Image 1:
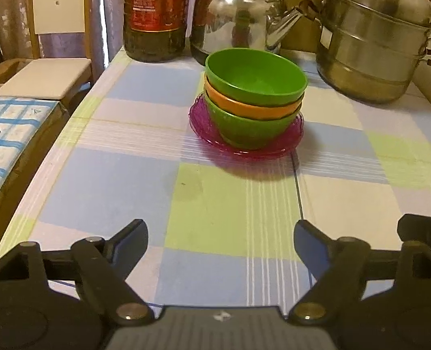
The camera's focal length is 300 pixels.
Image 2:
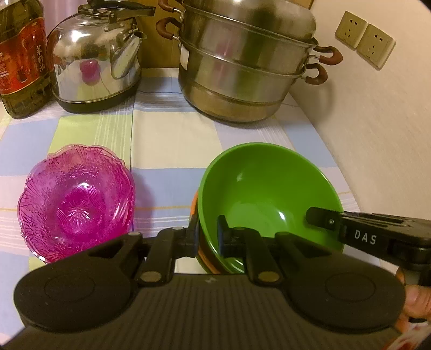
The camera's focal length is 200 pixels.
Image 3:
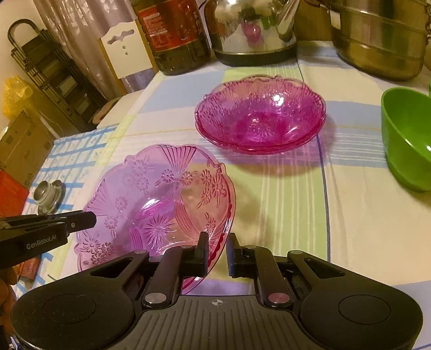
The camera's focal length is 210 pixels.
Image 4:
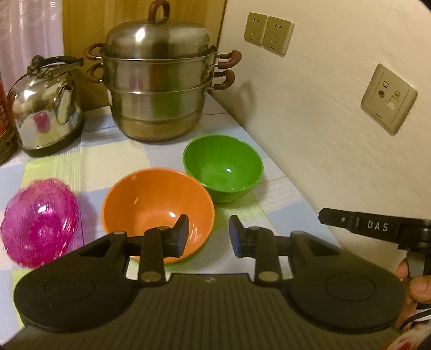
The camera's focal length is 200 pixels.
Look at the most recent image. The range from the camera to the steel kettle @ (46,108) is 0.343 metres.
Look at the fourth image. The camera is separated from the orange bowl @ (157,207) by 0.325 metres.
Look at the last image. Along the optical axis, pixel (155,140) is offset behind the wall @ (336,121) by 0.173 metres.
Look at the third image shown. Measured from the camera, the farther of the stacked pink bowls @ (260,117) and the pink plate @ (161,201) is the stacked pink bowls.
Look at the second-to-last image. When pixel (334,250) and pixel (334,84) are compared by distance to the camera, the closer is pixel (334,250).
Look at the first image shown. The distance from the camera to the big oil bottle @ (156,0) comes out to 0.561 metres.
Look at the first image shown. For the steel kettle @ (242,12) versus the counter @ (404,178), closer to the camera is the counter.
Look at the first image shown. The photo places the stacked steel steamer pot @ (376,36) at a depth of 0.518 metres.
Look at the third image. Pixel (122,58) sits 1.213 metres from the camera.
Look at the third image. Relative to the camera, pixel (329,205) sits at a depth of 0.210 metres.
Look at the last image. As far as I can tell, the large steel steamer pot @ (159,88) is 0.385 metres from the camera.
